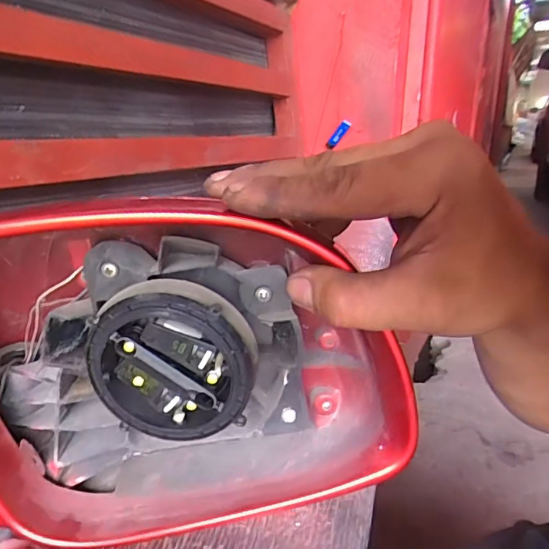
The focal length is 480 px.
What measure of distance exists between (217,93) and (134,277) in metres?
0.756

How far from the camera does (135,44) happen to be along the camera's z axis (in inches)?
26.54

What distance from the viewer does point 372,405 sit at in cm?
25.3

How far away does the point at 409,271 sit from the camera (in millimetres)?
188

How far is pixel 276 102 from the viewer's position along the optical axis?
1129 mm

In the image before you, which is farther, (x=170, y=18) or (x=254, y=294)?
(x=170, y=18)

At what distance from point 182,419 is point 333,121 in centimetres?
104.5

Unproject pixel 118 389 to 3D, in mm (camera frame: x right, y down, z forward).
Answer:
(-78, 58, 240)

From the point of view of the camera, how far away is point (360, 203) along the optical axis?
180 mm

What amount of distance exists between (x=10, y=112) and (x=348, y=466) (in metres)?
0.589

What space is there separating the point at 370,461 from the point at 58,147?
0.501 meters

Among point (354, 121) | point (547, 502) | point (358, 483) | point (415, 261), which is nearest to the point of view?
point (415, 261)

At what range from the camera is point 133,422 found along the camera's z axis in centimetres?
24.5

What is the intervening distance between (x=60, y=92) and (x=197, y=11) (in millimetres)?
377

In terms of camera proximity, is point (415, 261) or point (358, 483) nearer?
point (415, 261)

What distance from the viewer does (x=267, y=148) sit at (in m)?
1.020

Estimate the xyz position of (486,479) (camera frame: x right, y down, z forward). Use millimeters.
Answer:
(436, 420, 997)

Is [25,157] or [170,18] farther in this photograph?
[170,18]

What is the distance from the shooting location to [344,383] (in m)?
0.271

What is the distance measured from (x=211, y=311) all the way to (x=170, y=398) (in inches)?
2.16

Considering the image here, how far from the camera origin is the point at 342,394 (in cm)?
27.2

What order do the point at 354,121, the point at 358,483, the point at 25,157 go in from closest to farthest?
the point at 358,483
the point at 25,157
the point at 354,121

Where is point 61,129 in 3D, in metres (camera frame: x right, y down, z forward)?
(-0.302, -0.206, 0.669)
